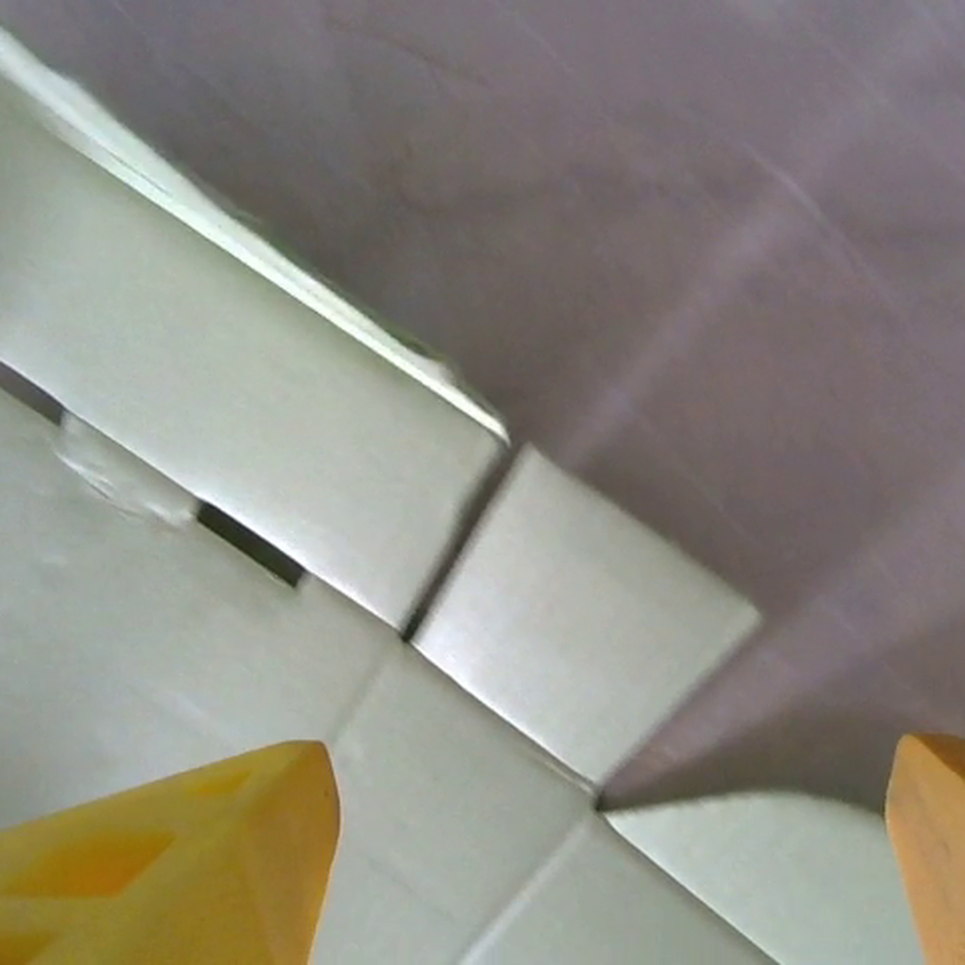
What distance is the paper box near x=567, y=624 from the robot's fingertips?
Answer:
1.2 in
